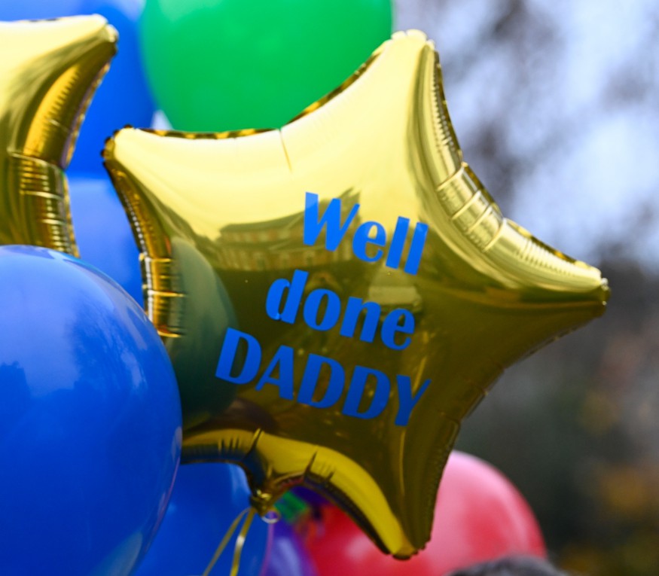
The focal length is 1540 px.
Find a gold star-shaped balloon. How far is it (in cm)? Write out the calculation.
Pixel: (342, 291)
Edge pixels: (263, 133), (428, 532)
Apparent size = √((428 − 263)² + (532 − 133)²) = 432 px
Real size ≈ 37.3 cm
Depth = focal length × real size ÷ apparent size = 1540 × 37.3 ÷ 432 = 133.0 cm
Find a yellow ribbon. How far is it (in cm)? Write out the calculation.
Pixel: (238, 541)
Edge pixels: (208, 575), (251, 508)
Apparent size = √((251 − 208)² + (575 − 508)²) = 80 px
Real size ≈ 7.4 cm
Depth = focal length × real size ÷ apparent size = 1540 × 7.4 ÷ 80 = 142.4 cm
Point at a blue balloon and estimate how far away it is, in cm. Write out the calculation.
Pixel: (105, 232)
Edge pixels: (79, 176), (141, 304)
Apparent size = √((141 − 79)² + (304 − 176)²) = 142 px
Real size ≈ 13.2 cm
Depth = focal length × real size ÷ apparent size = 1540 × 13.2 ÷ 142 = 143.2 cm
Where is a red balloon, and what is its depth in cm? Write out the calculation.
Pixel: (454, 528)
Edge pixels: (312, 556), (529, 508)
Apparent size = √((529 − 312)² + (556 − 508)²) = 222 px
Real size ≈ 24.9 cm
Depth = focal length × real size ÷ apparent size = 1540 × 24.9 ÷ 222 = 172.7 cm
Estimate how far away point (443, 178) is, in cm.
135.8
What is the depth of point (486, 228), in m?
1.369
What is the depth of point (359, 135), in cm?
134.3
